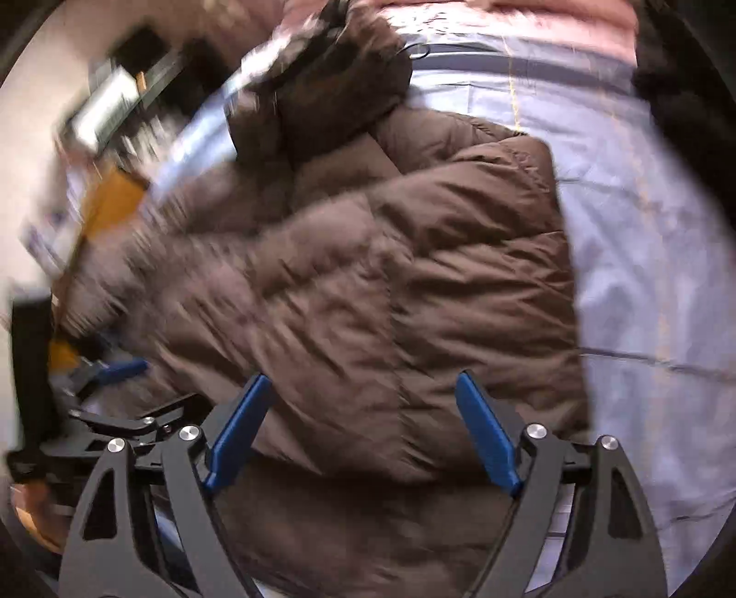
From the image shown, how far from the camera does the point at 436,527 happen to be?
14.6cm

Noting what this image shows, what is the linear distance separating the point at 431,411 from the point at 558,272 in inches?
4.84

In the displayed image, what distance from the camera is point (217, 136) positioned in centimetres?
46.2

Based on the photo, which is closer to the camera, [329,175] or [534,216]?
[534,216]

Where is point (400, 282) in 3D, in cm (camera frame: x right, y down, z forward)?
(2.2, -1.2, 17.9)

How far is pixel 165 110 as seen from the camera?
1.04 meters

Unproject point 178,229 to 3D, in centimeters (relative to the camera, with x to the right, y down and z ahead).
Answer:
(-27.4, -10.5, 34.0)

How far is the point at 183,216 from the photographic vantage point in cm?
34.2

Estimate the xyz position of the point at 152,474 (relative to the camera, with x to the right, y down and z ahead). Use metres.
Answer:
(-0.064, 0.053, 0.055)

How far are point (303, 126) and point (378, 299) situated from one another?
0.19 meters

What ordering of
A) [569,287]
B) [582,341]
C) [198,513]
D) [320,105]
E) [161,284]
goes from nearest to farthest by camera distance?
[198,513] → [569,287] → [582,341] → [320,105] → [161,284]

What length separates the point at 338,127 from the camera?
0.794 feet

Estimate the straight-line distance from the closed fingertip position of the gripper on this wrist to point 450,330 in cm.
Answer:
6.4

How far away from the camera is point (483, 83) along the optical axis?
0.986 ft

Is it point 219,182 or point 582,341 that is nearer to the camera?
point 582,341

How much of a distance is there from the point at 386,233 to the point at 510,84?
35.1cm

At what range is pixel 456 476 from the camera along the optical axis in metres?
0.16

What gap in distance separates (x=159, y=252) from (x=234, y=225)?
6.43 inches

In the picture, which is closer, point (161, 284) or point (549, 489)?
point (549, 489)

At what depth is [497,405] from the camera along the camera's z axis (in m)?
0.09

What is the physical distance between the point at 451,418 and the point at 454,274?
89 millimetres

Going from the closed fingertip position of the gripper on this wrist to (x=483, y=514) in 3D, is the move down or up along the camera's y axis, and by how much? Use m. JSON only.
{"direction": "down", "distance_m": 0.107}

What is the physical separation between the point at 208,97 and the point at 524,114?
1.76m

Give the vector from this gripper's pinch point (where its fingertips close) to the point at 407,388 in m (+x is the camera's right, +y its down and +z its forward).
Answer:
(0.025, 0.018, 0.042)

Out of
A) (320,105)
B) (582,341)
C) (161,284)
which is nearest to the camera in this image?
(582,341)

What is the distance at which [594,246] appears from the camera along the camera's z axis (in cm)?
20.4

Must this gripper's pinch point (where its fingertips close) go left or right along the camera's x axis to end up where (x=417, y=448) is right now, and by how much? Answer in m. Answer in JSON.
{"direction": "right", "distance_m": 0.032}
